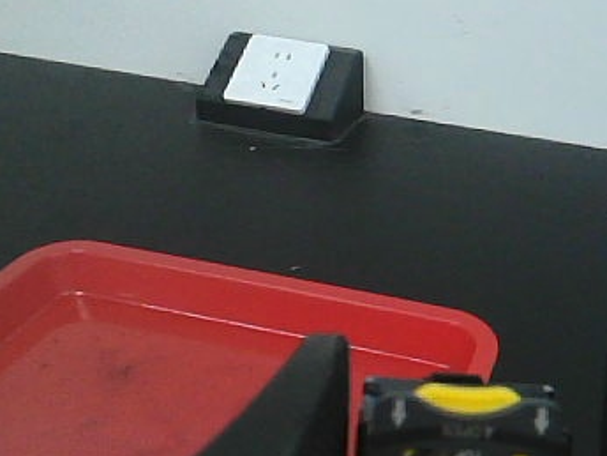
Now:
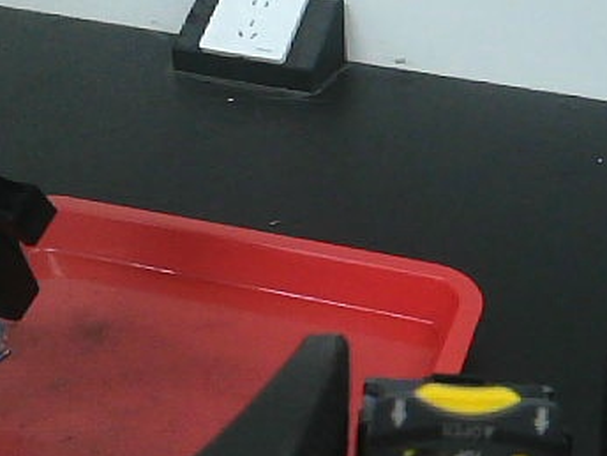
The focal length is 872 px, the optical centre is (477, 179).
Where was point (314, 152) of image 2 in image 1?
[334, 200]
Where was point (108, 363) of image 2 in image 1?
[135, 404]
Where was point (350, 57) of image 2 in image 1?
[368, 108]
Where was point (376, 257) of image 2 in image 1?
[395, 302]
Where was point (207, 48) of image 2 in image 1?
[230, 99]
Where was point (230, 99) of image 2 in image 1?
[252, 148]
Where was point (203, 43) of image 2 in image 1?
[227, 94]
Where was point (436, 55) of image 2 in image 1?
[451, 106]
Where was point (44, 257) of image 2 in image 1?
[73, 300]
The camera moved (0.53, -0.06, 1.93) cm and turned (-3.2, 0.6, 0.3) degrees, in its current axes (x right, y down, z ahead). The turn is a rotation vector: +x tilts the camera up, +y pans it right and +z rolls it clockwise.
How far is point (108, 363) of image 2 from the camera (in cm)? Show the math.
Match in image 1: (135, 404)
Lens distortion: small
Corrected for the turn = (135, 404) rotated by (3.2, -0.6, -0.3) degrees = (130, 355)
Disparity in x = 130 - 108 = 22 px
Pixels from centre = 130 - 477 = -347 px
Depth = (focal length · move right - pixels from centre · move ahead) / disparity = (872 · 0.53 - (-347) · 1.93) / 22 = (462.16 - (-669.71)) / 22 = 1131.87 / 22 = 51.4 cm
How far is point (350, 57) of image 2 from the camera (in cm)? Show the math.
Match in image 1: (368, 108)
Lens distortion: small
Corrected for the turn = (368, 108) rotated by (3.2, -0.6, -0.3) degrees = (358, 59)
Disparity in x = 358 - 350 = 8 px, too small to triangulate
Depth by eye ≈ 91.4 cm
